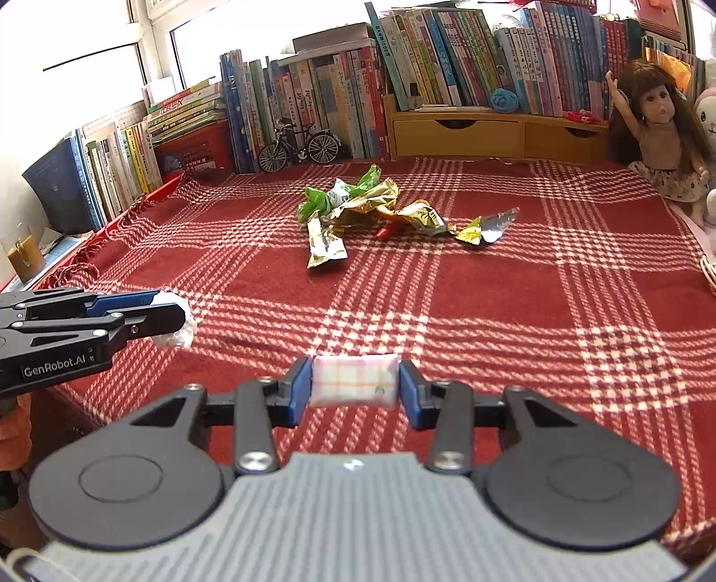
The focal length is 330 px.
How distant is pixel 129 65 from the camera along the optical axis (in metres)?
0.705

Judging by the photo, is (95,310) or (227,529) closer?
(227,529)

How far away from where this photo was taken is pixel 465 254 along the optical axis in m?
0.313

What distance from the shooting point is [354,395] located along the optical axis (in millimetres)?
132

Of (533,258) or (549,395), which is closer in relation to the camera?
(549,395)

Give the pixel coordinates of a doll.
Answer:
(658, 130)

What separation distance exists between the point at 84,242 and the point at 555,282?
72.7 centimetres

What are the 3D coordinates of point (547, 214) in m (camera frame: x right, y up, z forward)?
(0.238, 0.087, 0.355)

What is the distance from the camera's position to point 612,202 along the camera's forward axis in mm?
359

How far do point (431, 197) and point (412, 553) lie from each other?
1.429 feet

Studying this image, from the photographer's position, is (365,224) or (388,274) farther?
(365,224)

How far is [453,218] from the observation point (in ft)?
1.220

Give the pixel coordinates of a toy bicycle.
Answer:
(300, 146)

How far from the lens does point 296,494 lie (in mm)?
47

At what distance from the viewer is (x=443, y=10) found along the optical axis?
46.2 centimetres

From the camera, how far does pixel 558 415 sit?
68mm

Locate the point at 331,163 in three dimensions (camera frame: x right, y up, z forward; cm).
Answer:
(-4.6, 25.5, 66.7)

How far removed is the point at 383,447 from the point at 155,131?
2.891 feet

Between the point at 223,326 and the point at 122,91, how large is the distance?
0.975 m

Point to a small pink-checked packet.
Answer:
[355, 381]
